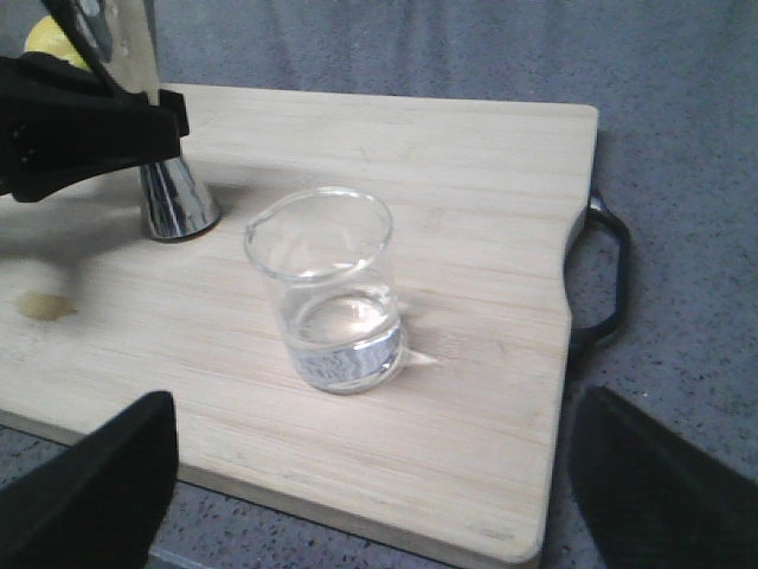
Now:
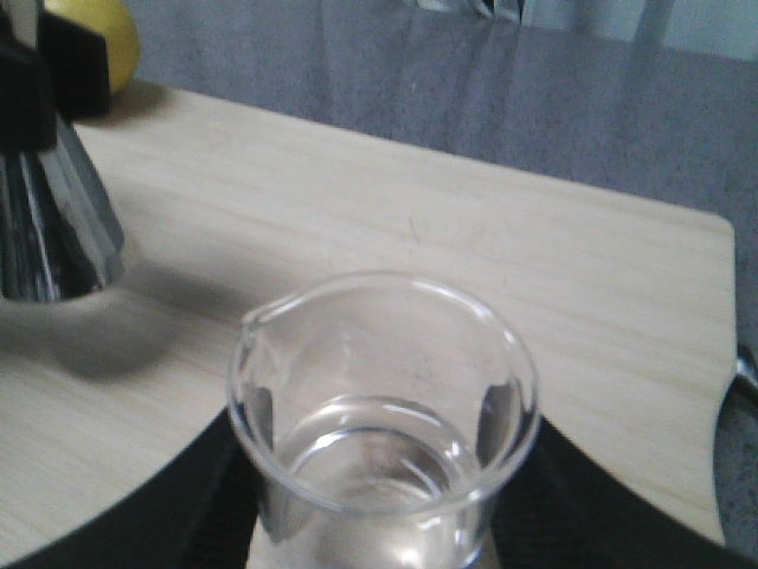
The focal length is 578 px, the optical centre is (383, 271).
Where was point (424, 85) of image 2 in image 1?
[366, 43]
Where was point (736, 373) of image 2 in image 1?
[587, 206]
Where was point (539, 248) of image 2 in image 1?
[455, 150]
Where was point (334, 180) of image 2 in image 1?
[301, 130]
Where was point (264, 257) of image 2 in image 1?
[260, 191]
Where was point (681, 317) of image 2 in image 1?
[552, 177]
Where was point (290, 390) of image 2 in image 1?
[288, 232]
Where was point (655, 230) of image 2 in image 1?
[540, 123]
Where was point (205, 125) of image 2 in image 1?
[194, 106]
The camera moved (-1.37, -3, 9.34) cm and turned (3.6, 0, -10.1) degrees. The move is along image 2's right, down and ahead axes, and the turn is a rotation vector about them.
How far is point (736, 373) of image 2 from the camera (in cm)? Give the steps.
Same point in image 1: (587, 206)
Lens distortion: small
Without the rotation = (587, 206) rotated by (-3.6, 0, 10.1) degrees = (591, 279)
Shift in x = 591 - 736 = -145 px
Pixels from centre = 591 - 383 = 208 px
Depth = (focal length * move right - pixels from centre * move ahead) / shift = (578 * (-1.37) - 208 * 9.34) / (-145) = (-791.86 - 1942.72) / (-145) = -2734.58 / (-145) = 18.9 cm
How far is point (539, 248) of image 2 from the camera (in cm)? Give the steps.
Same point in image 1: (455, 150)
Lens distortion: small
Without the rotation = (455, 150) rotated by (-3.6, 0, 10.1) degrees = (471, 202)
Shift in x = 471 - 539 = -68 px
Pixels from centre = 471 - 383 = 88 px
Depth = (focal length * move right - pixels from centre * move ahead) / shift = (578 * (-1.37) - 88 * 9.34) / (-68) = (-791.86 - 821.92) / (-68) = -1613.78 / (-68) = 23.7 cm
